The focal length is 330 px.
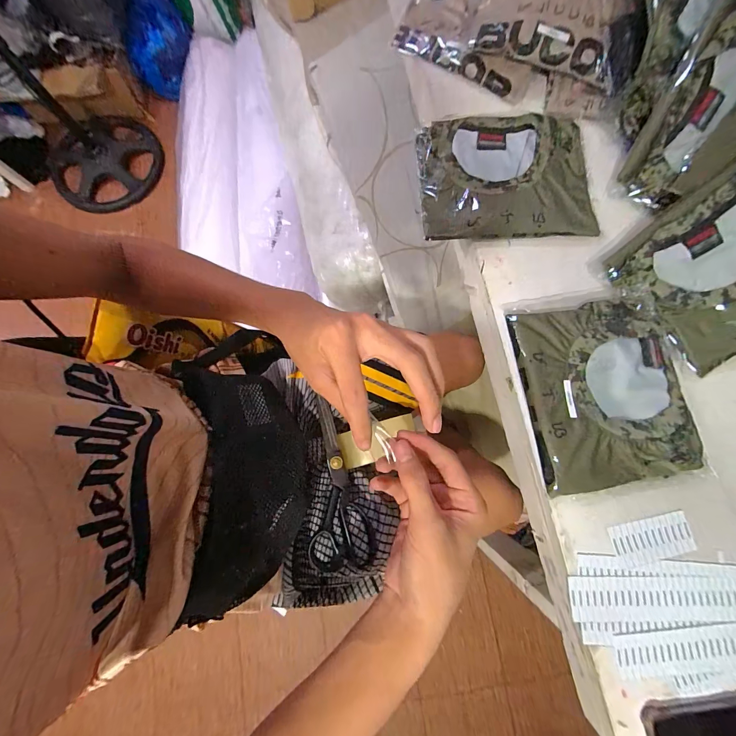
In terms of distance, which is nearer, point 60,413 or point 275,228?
point 60,413

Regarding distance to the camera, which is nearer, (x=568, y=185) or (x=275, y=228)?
(x=568, y=185)

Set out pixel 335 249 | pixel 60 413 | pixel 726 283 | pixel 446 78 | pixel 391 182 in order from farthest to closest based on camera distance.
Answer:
pixel 335 249 → pixel 391 182 → pixel 446 78 → pixel 726 283 → pixel 60 413

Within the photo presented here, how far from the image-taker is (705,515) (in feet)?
1.238

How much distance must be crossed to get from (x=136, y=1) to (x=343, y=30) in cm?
96.7

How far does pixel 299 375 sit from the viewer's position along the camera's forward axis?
44.7 centimetres

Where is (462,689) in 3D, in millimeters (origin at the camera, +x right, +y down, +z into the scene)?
(316, 1077, 1091)

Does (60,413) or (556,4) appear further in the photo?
(556,4)

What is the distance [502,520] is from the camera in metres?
0.479

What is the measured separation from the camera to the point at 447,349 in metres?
0.559

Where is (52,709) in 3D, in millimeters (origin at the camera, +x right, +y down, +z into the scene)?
(-178, 193, 184)

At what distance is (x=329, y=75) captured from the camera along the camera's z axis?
0.883 m

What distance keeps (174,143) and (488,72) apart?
62.55 inches

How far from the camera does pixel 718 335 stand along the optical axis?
15.85 inches

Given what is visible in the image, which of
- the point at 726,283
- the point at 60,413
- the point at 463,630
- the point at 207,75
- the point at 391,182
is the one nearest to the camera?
the point at 60,413

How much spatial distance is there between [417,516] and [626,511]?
31.7 cm

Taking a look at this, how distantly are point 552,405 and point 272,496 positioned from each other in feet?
1.098

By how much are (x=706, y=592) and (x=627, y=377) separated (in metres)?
0.250

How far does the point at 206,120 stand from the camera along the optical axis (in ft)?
4.650

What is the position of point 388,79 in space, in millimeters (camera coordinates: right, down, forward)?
(51, -717, 810)

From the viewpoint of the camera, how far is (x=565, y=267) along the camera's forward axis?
438 mm

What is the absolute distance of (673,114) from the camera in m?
0.400

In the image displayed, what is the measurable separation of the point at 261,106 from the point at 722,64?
137.0cm
